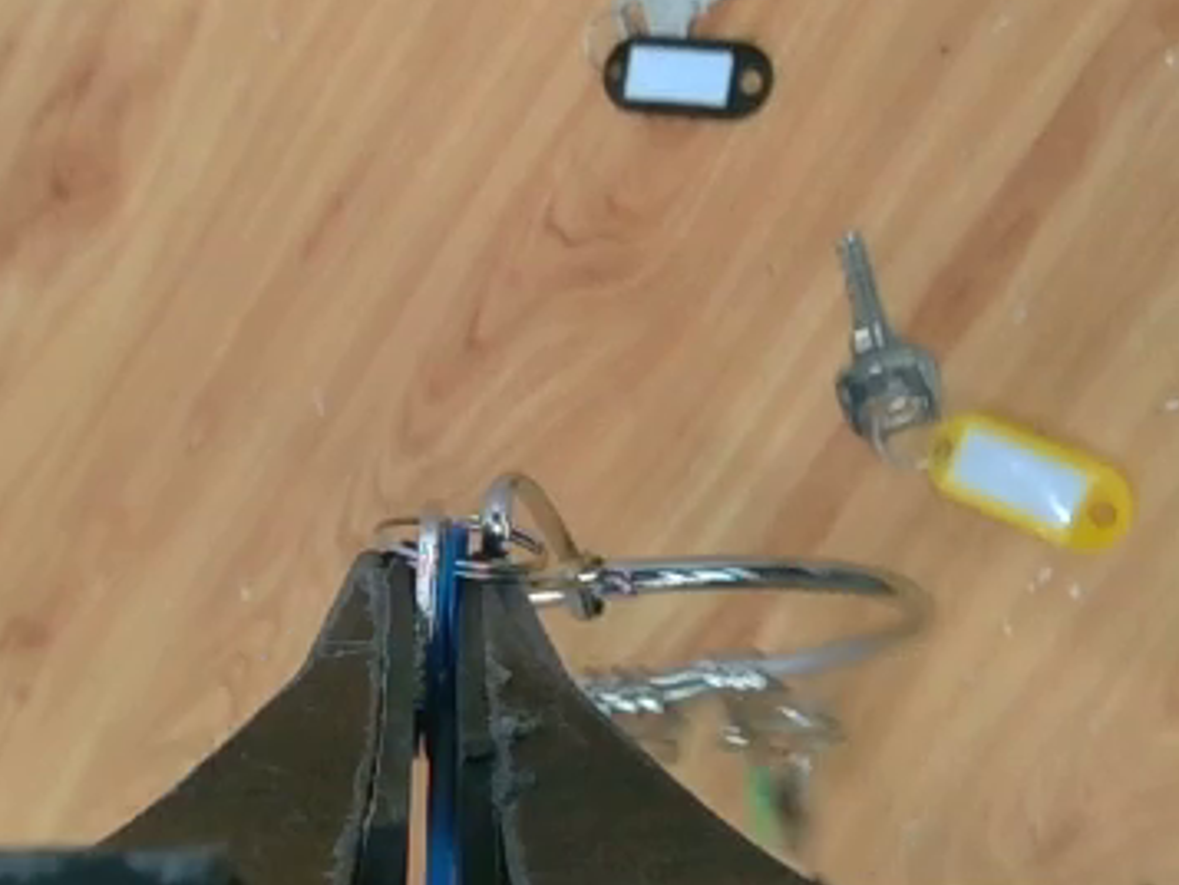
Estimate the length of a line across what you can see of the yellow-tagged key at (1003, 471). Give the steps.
Physical span ≈ 4.7 cm
Endpoints: (931, 442), (1127, 521)
Apparent span = √((1127 − 931)² + (521 − 442)²) = 211 px
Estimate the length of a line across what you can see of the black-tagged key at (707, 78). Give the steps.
Physical span ≈ 4.7 cm
Endpoints: (602, 74), (770, 81)
Apparent span = √((770 − 602)² + (81 − 74)²) = 168 px
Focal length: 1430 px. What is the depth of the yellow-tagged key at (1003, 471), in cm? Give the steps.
Distance = focal length × physical span / apparent span = 1430 × 4.7 / 211 = 31.9 cm
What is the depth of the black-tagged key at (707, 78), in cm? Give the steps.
Distance = focal length × physical span / apparent span = 1430 × 4.7 / 168 = 40.0 cm
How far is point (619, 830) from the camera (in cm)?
7.9
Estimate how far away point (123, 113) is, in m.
0.499
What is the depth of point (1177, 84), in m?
0.335
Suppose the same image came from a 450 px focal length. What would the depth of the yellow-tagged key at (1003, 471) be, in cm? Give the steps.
Distance = focal length × physical span / apparent span = 450 × 4.7 / 211 = 10.0 cm
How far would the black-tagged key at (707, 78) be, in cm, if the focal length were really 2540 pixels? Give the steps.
Distance = focal length × physical span / apparent span = 2540 × 4.7 / 168 = 71.1 cm
